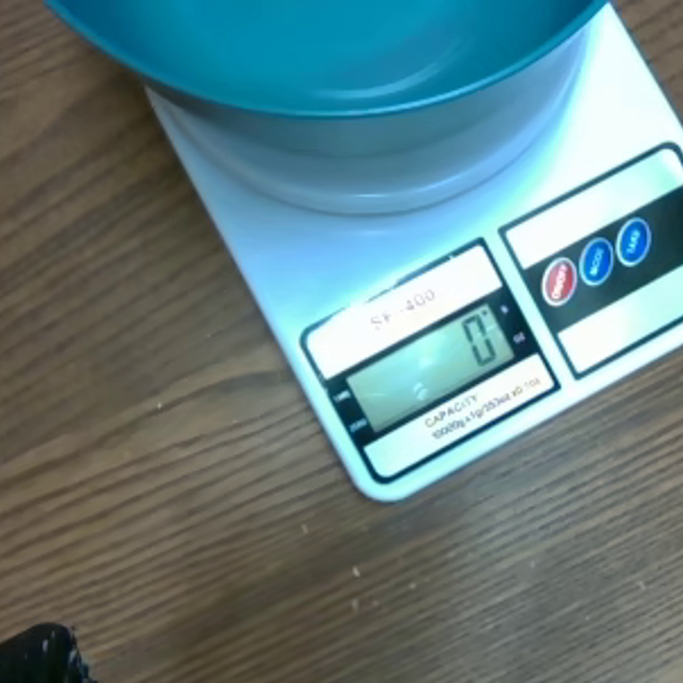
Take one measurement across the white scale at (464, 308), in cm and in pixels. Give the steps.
Physical size ≈ 15.0 cm
Opposite edges: (261, 306), (662, 92)
Apparent size = sqrt((662 - 261)^2 + (306 - 92)^2) = 455 px
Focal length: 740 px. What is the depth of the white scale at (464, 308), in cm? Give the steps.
Distance = focal length * physical size / apparent size = 740 * 15.0 / 455 = 24.4 cm
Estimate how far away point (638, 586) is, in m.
0.25
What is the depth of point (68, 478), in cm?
24.5
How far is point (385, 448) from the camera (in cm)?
23.5
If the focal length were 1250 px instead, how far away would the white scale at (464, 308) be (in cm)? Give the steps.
Distance = focal length * physical size / apparent size = 1250 * 15.0 / 455 = 41.2 cm
